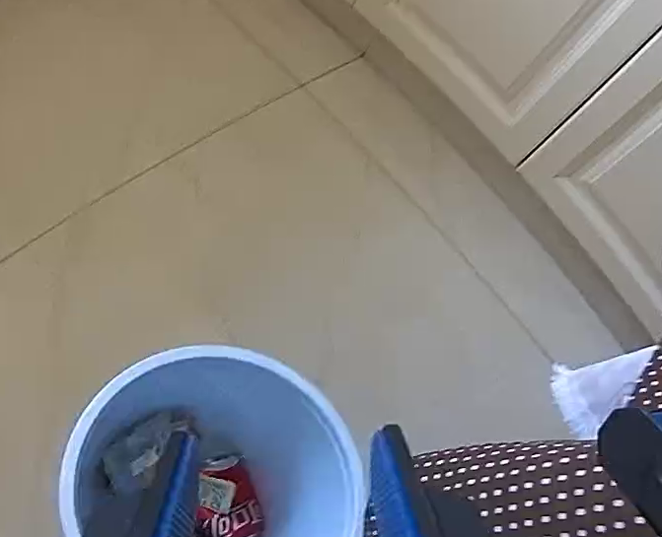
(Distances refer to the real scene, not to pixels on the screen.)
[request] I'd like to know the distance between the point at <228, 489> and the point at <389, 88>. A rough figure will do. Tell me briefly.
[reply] approx 77 centimeters
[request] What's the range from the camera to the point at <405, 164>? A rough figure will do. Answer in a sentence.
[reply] Its depth is about 102 centimeters.
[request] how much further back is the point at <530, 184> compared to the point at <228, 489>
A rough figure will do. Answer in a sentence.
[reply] The point at <530, 184> is farther by 36 centimeters.
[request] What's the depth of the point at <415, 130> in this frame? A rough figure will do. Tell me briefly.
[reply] Estimated at 107 centimeters.
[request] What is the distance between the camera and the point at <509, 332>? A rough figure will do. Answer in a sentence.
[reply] It's about 95 centimeters away.
